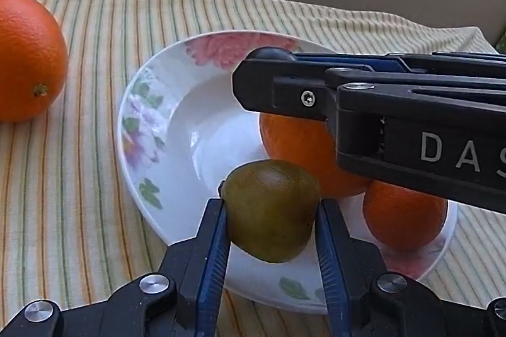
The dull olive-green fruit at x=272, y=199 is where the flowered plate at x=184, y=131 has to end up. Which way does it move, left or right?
Right

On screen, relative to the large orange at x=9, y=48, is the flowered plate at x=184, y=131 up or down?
Down

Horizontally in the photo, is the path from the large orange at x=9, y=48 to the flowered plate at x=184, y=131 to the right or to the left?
Right

